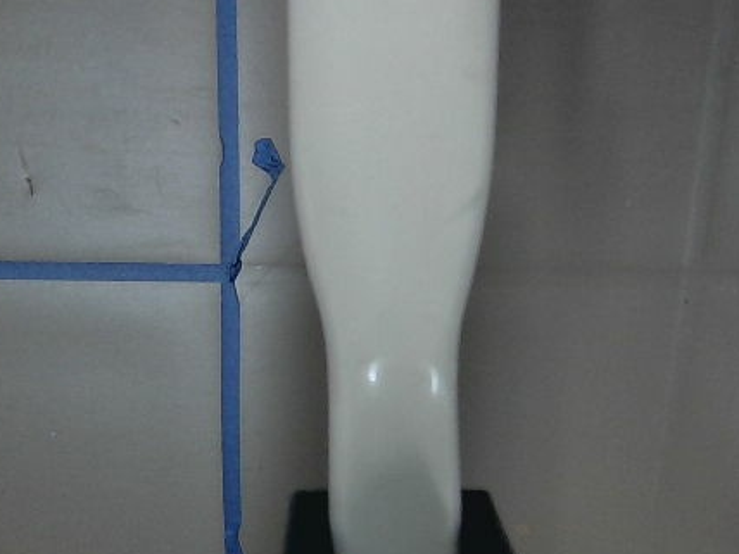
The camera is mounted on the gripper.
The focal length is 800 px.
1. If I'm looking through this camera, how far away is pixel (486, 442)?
44.7 centimeters
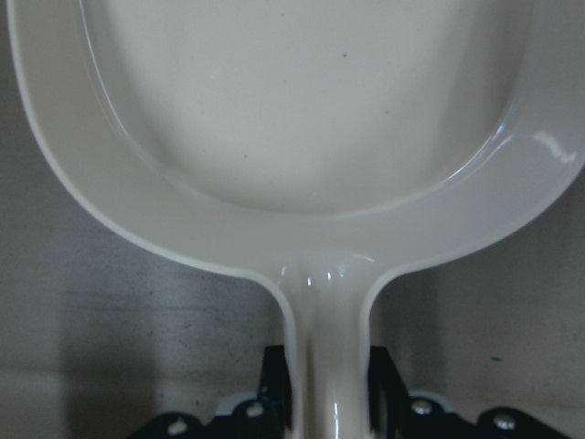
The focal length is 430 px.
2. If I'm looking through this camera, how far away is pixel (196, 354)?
25.7 centimeters
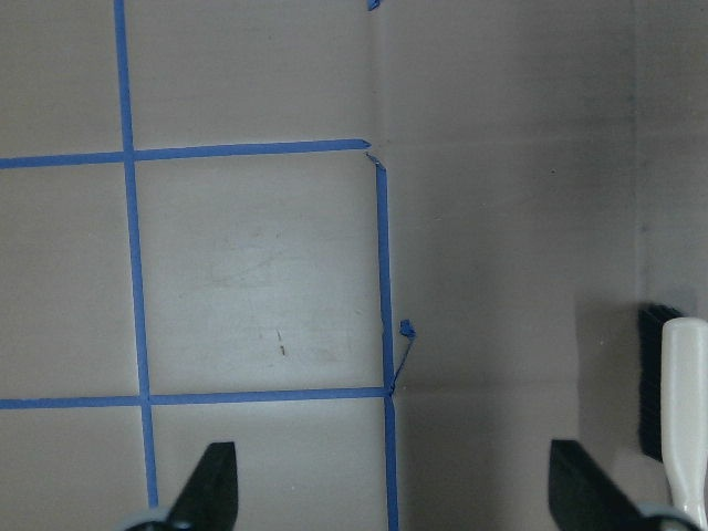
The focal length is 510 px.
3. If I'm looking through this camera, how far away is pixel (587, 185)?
48.0 centimeters
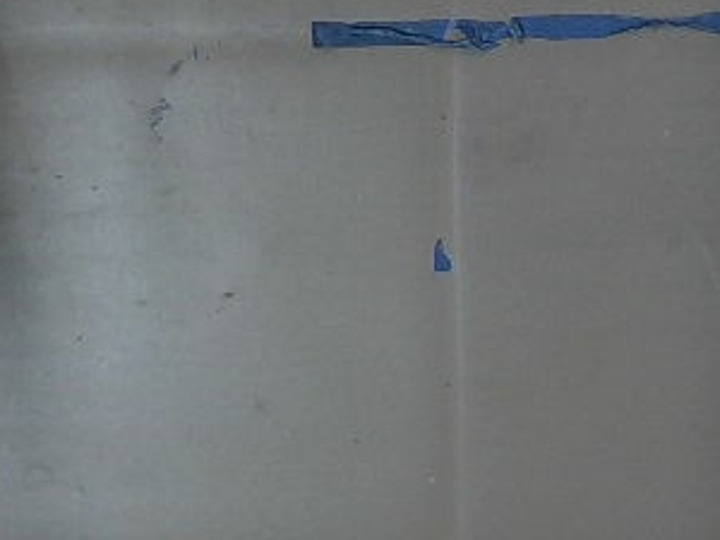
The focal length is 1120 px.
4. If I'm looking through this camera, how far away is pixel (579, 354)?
48.2 centimeters
